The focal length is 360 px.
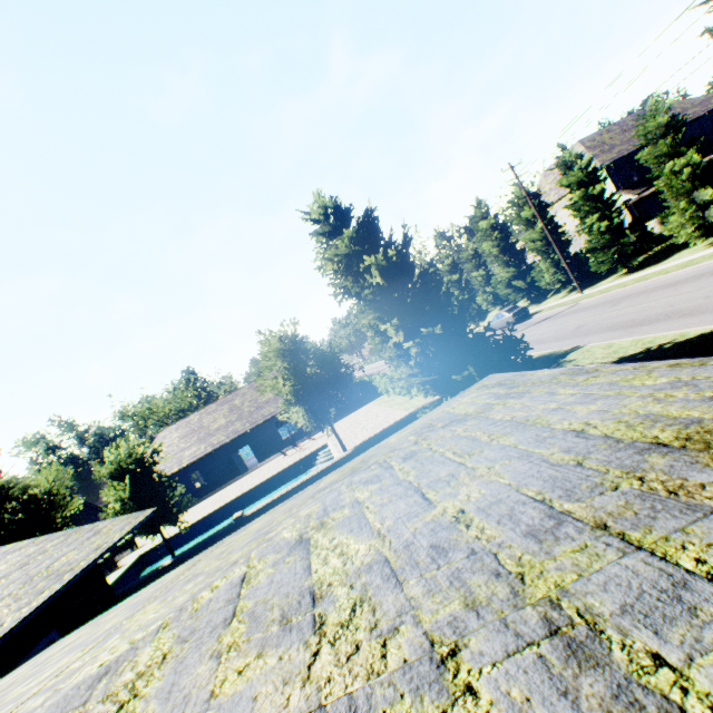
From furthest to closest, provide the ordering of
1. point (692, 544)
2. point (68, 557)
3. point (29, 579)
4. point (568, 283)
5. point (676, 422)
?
point (568, 283)
point (68, 557)
point (29, 579)
point (676, 422)
point (692, 544)

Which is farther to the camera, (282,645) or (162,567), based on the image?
(162,567)

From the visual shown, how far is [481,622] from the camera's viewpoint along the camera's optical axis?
109 cm

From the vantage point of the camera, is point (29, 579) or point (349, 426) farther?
point (349, 426)

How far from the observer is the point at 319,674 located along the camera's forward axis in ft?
3.59

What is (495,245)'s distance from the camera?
122 ft

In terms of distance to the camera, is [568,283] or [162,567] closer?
[162,567]

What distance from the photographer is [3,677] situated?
444cm

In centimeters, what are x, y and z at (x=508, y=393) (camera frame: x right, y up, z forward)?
(186, -46, 436)

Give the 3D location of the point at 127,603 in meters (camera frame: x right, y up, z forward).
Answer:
(-2.80, -3.01, 4.36)

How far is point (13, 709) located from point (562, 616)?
2.57 meters

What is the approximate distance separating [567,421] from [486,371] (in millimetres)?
8770

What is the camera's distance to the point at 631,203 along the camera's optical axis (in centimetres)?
3120

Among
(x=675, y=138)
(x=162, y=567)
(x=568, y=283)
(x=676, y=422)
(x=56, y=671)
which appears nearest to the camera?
(x=676, y=422)

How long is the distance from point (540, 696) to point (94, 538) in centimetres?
1110

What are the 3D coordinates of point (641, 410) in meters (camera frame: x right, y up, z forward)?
(1.91, -0.36, 2.39)

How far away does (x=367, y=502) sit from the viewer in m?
2.35

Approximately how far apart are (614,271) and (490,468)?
34.7m

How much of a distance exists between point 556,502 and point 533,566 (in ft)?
1.51

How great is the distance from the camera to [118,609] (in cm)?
414

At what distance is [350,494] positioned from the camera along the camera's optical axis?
8.62 feet

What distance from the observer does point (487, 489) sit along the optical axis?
6.47 ft

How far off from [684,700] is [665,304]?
19.3 metres
